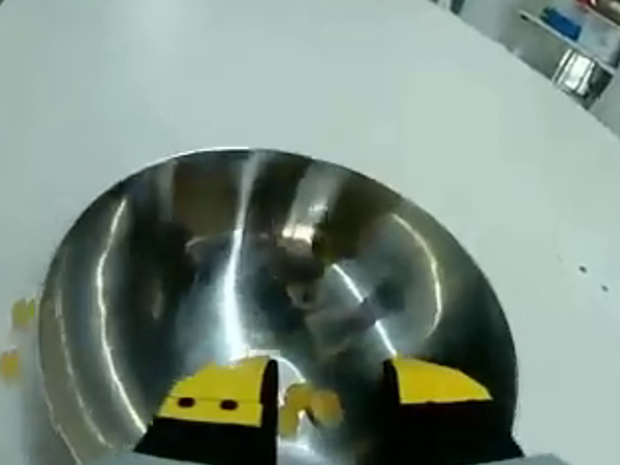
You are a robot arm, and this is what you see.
**Question:** What is the depth value of pixel x=444, y=394?
**Answer:** 8.6 cm

**Question:** What is the depth value of pixel x=420, y=332?
**Answer:** 18.5 cm

**Question:** What is the depth value of pixel x=354, y=72?
**Answer:** 54.9 cm

**Question:** What is the depth value of pixel x=446, y=342?
**Answer:** 17.9 cm

**Question:** What is the depth value of pixel x=299, y=454?
**Answer:** 17.2 cm

**Question:** What is the depth value of pixel x=573, y=116?
**Answer:** 74.3 cm

**Question:** Give me the depth of pixel x=501, y=251.
**Answer:** 36.0 cm

